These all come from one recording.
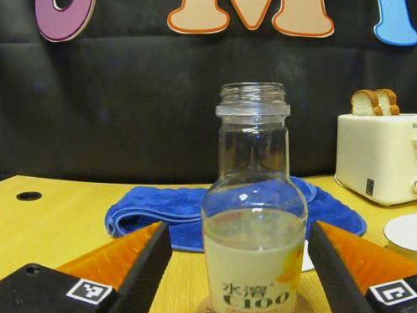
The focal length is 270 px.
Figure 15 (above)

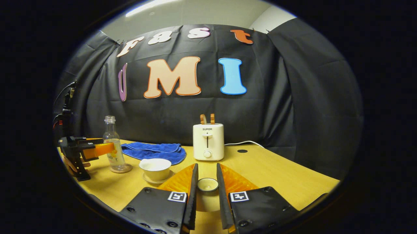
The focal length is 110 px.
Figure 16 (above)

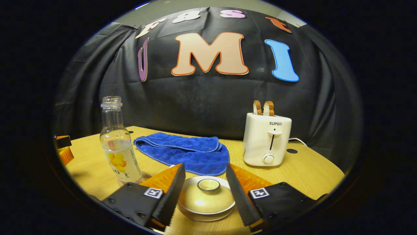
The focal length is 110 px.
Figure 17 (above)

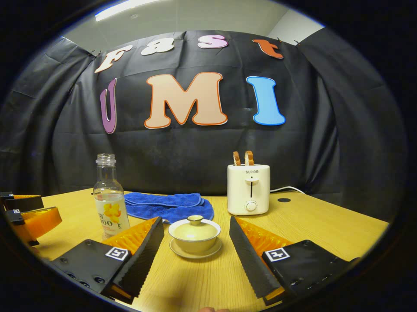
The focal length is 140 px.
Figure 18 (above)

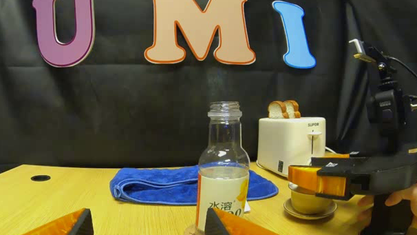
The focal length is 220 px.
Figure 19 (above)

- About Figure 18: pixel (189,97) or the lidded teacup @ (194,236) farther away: pixel (189,97)
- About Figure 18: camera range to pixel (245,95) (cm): 61
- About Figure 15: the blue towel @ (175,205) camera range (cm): 39
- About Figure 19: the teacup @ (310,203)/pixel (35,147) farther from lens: pixel (35,147)
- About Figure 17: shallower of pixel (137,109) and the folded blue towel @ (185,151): folded blue towel @ (185,151)
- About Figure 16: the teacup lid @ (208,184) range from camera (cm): 10
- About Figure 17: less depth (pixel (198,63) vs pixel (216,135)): pixel (198,63)
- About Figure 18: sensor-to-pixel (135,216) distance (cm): 34
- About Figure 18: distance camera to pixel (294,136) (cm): 59
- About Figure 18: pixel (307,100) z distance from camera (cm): 57
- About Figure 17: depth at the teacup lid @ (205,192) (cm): 10
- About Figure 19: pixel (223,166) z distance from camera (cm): 23
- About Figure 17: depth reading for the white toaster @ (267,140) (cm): 25
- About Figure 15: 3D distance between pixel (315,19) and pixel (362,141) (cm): 29
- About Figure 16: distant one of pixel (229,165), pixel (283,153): pixel (283,153)
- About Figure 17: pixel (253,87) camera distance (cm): 44
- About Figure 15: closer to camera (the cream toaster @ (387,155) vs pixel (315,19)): cream toaster @ (387,155)
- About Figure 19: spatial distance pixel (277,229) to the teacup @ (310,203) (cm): 6
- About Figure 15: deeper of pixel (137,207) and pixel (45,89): pixel (45,89)
